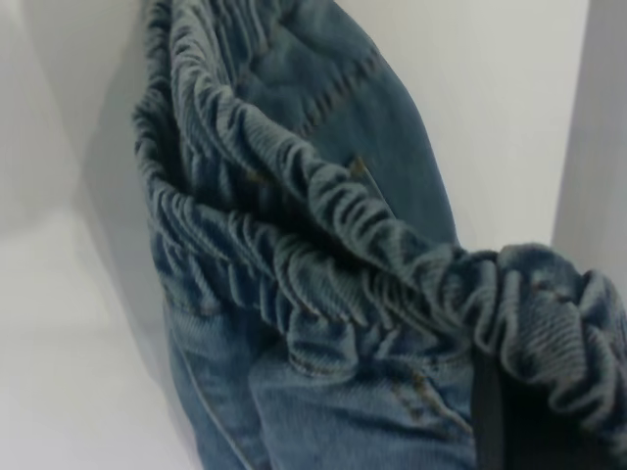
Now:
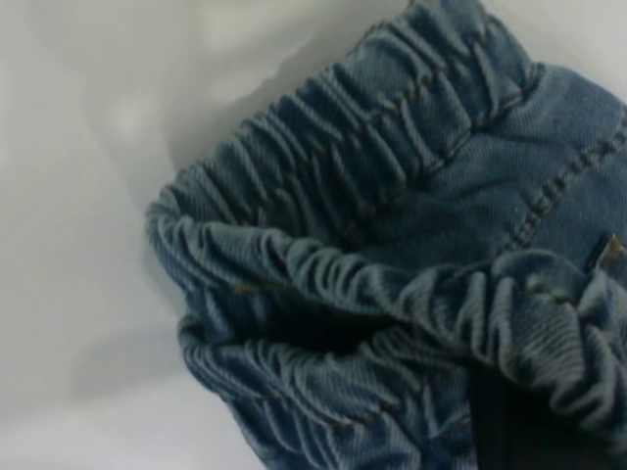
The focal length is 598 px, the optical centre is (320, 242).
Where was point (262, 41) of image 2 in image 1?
out of view
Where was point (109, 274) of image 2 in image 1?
out of view
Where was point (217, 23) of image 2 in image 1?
out of view
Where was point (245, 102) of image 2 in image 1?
out of view
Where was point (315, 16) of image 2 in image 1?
out of view
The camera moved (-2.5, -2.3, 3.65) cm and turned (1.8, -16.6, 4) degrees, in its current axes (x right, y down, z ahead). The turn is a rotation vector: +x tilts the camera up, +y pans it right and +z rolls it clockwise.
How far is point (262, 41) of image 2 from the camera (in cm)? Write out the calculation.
Same point in image 1: out of view, so can't triangulate
Depth ≈ 16.7 cm
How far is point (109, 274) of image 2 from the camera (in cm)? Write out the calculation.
Same point in image 1: out of view, so can't triangulate
Depth ≈ 16.4 cm
